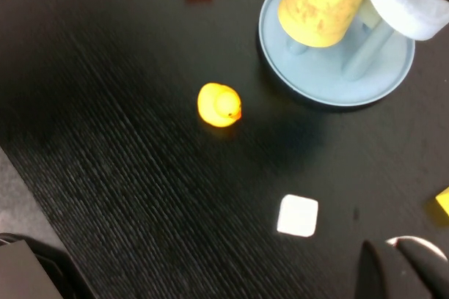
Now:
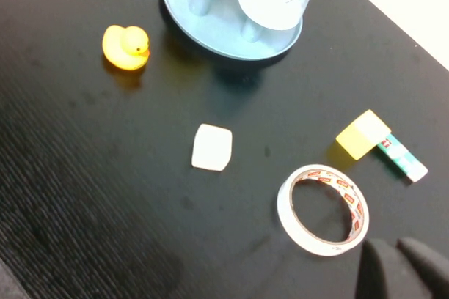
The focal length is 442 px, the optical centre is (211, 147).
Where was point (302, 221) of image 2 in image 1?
hidden
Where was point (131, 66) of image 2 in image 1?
[223, 124]
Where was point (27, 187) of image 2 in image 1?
[131, 253]
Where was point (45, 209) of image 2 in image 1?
[145, 273]
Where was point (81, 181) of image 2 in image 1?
[176, 246]
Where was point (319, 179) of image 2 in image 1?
hidden
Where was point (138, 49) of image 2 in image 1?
[230, 114]
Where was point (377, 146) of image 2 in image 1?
out of view
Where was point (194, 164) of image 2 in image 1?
[279, 230]
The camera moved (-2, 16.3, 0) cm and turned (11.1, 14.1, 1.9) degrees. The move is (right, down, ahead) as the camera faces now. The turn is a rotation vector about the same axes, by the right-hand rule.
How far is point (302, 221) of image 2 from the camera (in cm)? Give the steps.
In image 1: hidden, so can't triangulate
Depth by eye ≈ 46.0 cm
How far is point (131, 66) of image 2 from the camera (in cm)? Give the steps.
In image 1: (223, 124)
Lens distortion: small
Corrected for the turn = (223, 124) rotated by (-11.1, -14.1, -1.9) degrees = (113, 212)
Shift in y = 212 - 66 = 146 px
Pixels from centre = 212 - 147 = 65 px
Depth = (focal length · move down - pixels from centre · move ahead) / shift = (442 · 16.3 - 65 · 0) / 146 = (7204.6 - 0) / 146 = 7204.6 / 146 = 49.3 cm
